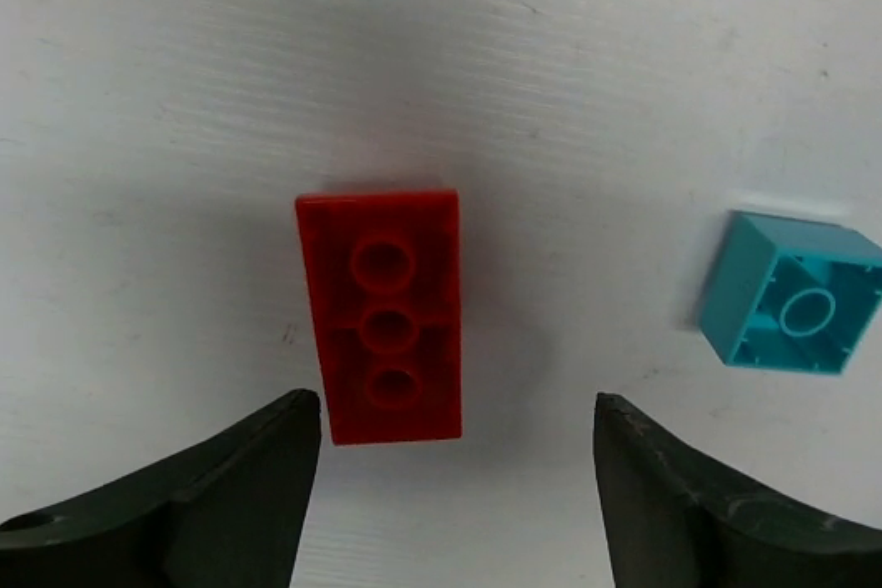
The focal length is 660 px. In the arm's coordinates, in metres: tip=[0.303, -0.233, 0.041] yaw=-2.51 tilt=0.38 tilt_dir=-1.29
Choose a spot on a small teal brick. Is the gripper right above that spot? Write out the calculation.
Small teal brick: pixel (797, 287)
Where the gripper would land: (450, 392)
Gap right in the image ≈ 0.079 m
Gap up in the image ≈ 0.024 m
Image right, in the arm's axes = (cos(yaw), sin(yaw)) = (cos(-2.51), sin(-2.51)) = (-0.807, -0.590)
Image up, in the arm's axes = (-sin(yaw), cos(yaw)) = (0.590, -0.807)
Move = gap right · image right + gap up · image up = 0.079 · (-0.807, -0.590) + 0.024 · (0.590, -0.807) = (-0.050, -0.066) m
Goal = tip + move = (0.303, -0.233) + (-0.050, -0.066) = (0.253, -0.299) m
Distance to move = √((-0.050)² + (-0.066)²) = 0.083 m
Lined up (within 0.02 m)? 0.083 ≥ 0.02, so no
